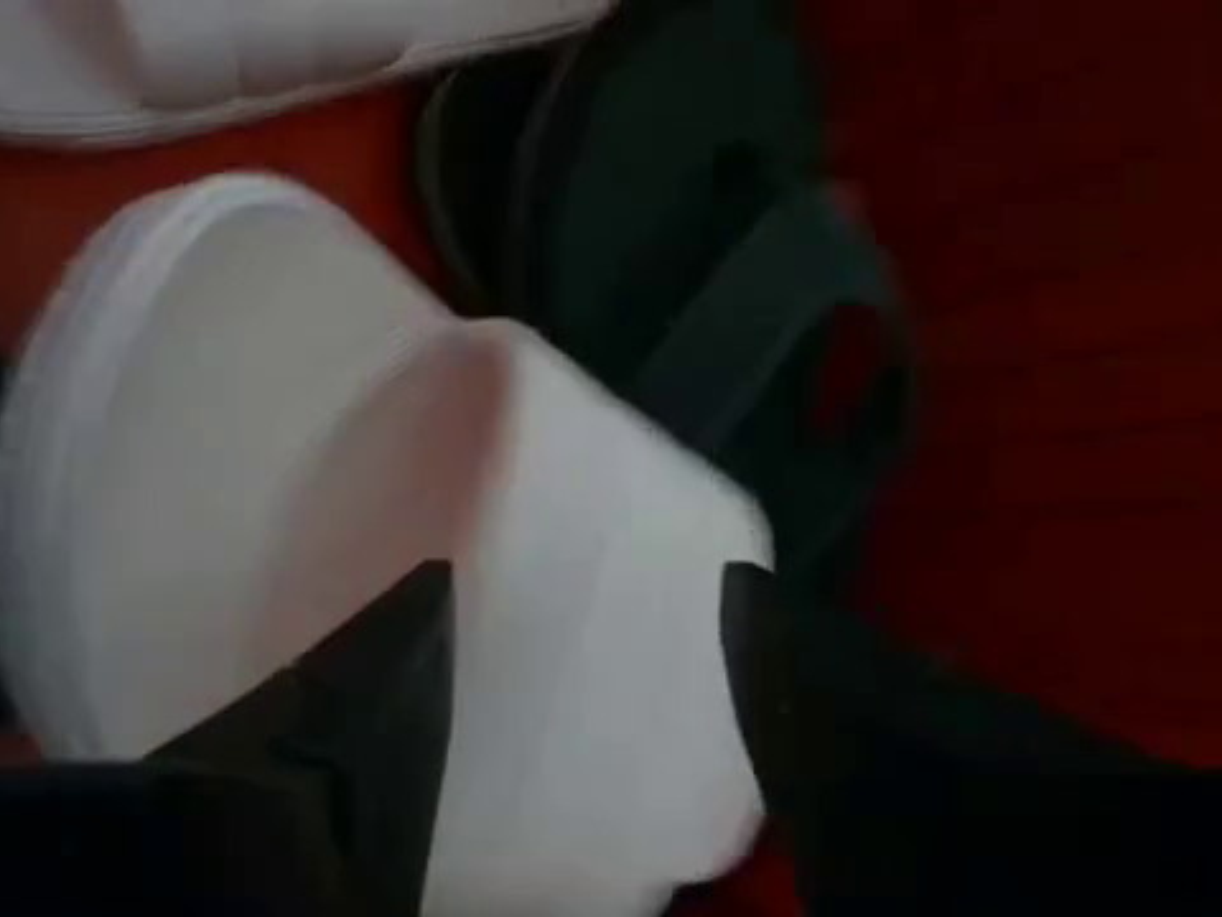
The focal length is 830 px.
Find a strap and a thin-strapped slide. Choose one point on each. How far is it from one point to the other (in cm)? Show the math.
Strap: at (217, 49), depth: about 21.0 cm
Thin-strapped slide: at (19, 72), depth: about 20.2 cm
Difference in the image plane: about 4.7 cm
Depth difference = 21.0 - 20.2 = 0.8 cm
Total distance = sqrt(difference in the image plane^2 + depth difference^2) = sqrt(4.7^2 + 0.8^2) = 4.8 cm
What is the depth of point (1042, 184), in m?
0.300
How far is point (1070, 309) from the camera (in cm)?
31.1
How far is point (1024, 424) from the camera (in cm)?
34.0
